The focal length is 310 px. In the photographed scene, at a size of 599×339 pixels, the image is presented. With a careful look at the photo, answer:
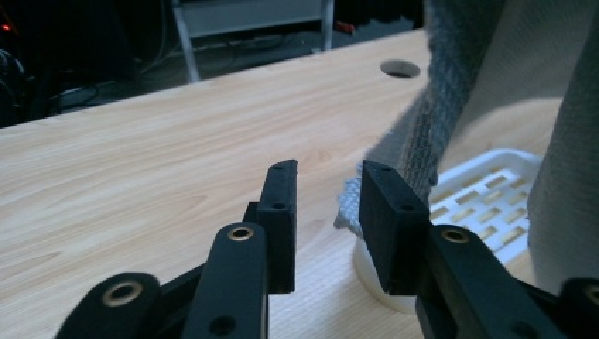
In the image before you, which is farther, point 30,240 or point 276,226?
point 30,240

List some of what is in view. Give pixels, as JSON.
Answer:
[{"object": "cloth", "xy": [351, 205]}]

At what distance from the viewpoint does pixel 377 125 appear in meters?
0.30

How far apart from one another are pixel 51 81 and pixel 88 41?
0.33 metres

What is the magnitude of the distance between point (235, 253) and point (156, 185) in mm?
202

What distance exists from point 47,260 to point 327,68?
32.9 centimetres

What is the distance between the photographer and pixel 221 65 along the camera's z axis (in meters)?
1.73

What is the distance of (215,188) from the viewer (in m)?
0.24

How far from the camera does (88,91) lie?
1.52 meters

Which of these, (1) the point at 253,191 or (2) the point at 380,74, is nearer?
(1) the point at 253,191

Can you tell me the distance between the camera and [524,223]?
20.3cm

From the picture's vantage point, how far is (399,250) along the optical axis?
77mm

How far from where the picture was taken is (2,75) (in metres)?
1.17

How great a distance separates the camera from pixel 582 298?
0.174 ft

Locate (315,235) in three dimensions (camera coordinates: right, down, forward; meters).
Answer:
(0.011, 0.045, 0.211)

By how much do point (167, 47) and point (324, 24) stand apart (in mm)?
858

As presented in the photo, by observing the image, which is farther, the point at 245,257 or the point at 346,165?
the point at 346,165

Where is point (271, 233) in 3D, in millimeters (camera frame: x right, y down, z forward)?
(-7, 17, 81)
